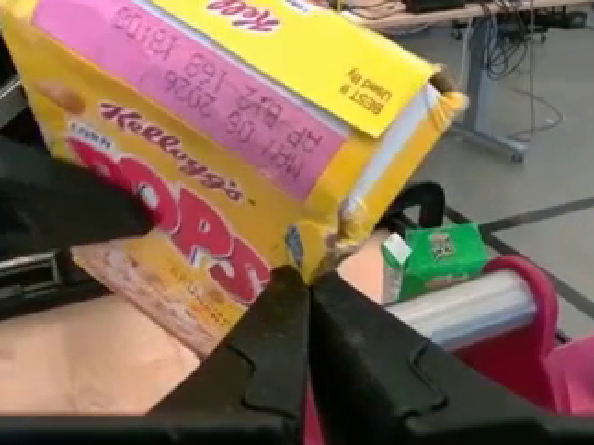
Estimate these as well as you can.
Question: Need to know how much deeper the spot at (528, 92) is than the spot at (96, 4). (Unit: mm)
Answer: 3783

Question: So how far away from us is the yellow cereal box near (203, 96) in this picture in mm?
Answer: 100

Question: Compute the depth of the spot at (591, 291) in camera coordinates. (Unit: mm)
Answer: 2063

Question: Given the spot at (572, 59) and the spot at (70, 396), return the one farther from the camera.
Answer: spot at (572, 59)

